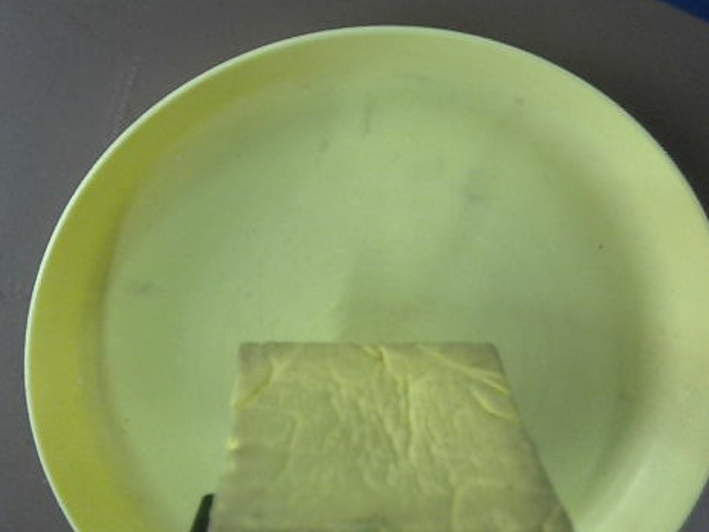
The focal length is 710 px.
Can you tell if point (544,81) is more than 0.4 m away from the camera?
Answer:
no
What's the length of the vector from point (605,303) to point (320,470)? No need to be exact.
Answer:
~0.11 m
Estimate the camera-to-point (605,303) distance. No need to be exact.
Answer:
~0.20 m
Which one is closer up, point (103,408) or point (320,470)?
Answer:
point (320,470)
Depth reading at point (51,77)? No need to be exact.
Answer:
~0.18 m
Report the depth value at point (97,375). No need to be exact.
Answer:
~0.19 m
